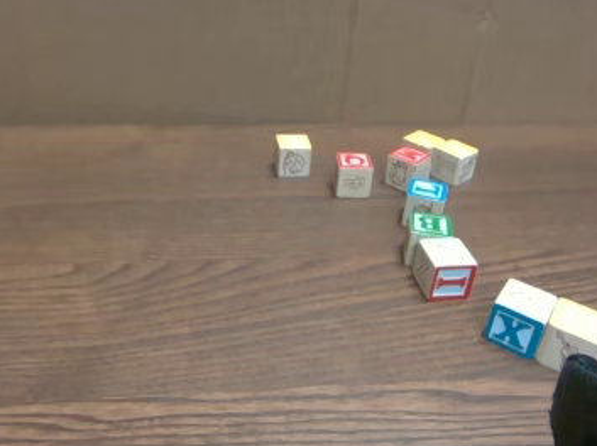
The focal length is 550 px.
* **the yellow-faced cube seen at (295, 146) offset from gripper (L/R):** 33mm right
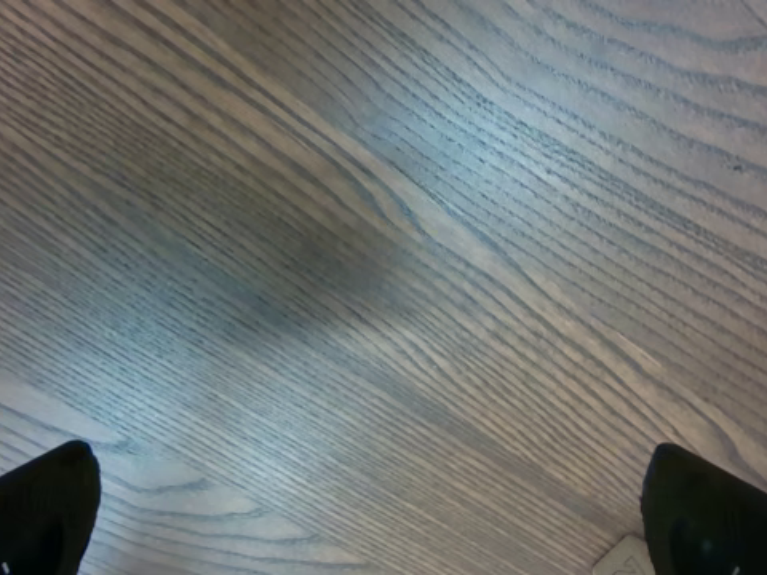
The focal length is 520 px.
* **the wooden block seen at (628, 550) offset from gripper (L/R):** 139mm right
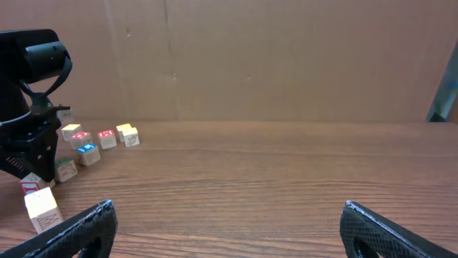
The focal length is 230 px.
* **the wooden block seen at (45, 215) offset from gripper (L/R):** 241mm left
